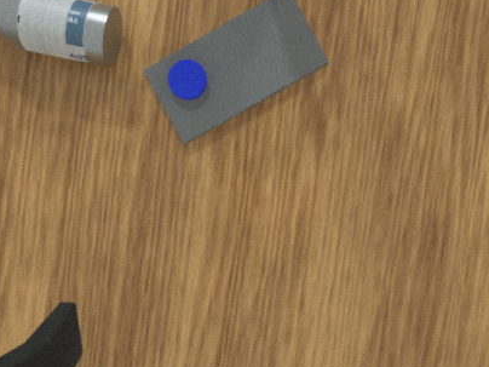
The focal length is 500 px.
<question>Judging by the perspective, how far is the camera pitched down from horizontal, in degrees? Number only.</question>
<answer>88</answer>
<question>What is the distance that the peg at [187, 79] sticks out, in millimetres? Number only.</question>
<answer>7</answer>
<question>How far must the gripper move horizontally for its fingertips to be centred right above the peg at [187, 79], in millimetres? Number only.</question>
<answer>145</answer>
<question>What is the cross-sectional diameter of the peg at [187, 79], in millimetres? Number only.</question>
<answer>32</answer>
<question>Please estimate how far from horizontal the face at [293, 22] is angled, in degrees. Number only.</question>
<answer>0</answer>
